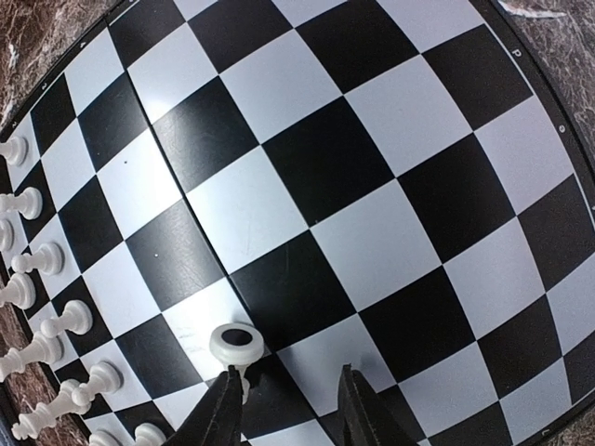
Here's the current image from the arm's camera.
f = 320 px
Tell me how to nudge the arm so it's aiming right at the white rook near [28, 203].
12.4cm left, then 4.5cm up

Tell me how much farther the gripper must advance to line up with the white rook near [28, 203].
About 4.6cm

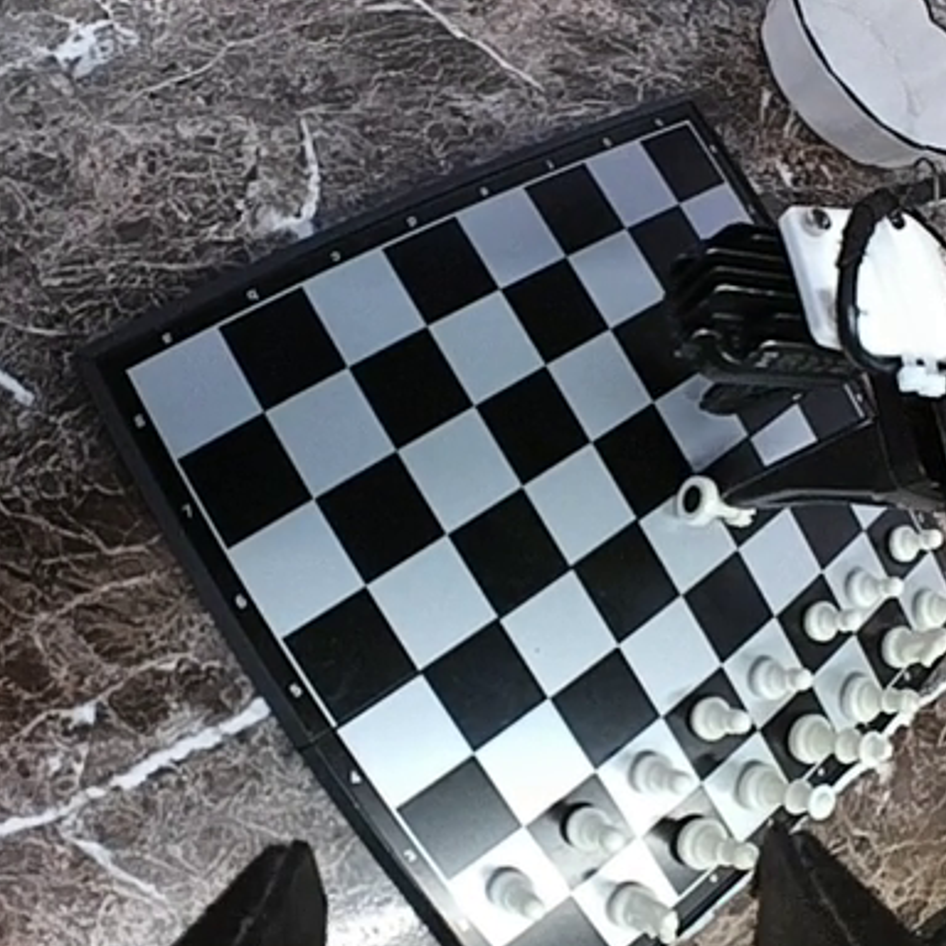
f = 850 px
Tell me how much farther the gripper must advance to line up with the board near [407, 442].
About 18.7cm

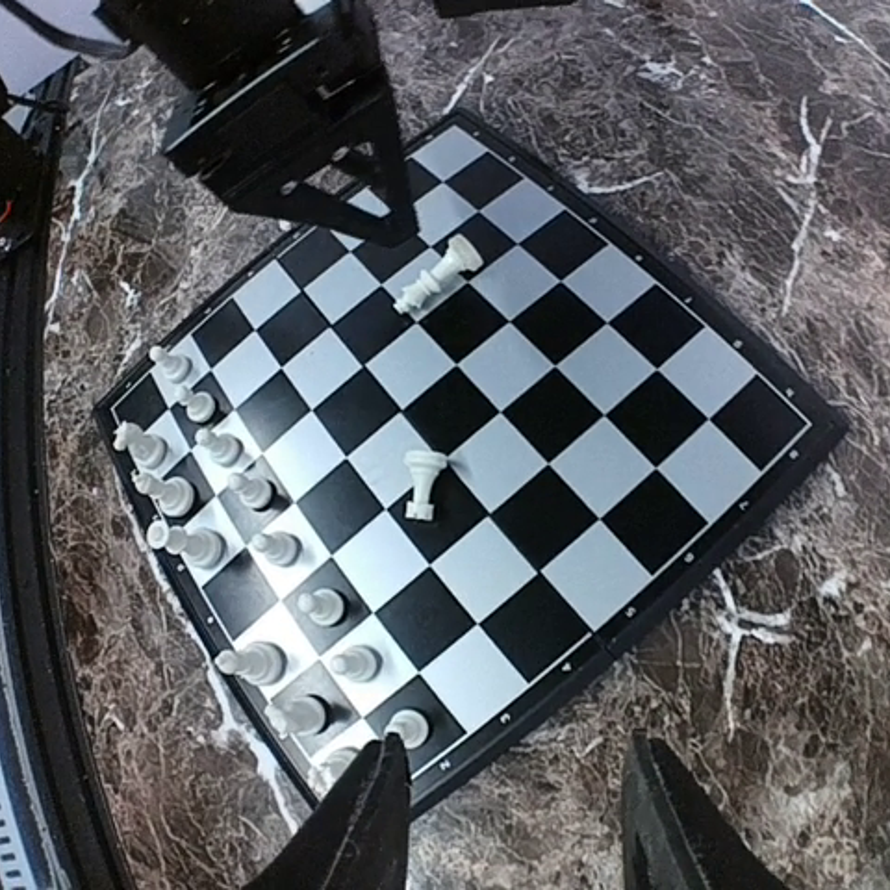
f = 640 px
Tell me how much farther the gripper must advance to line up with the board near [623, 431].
About 18.0cm

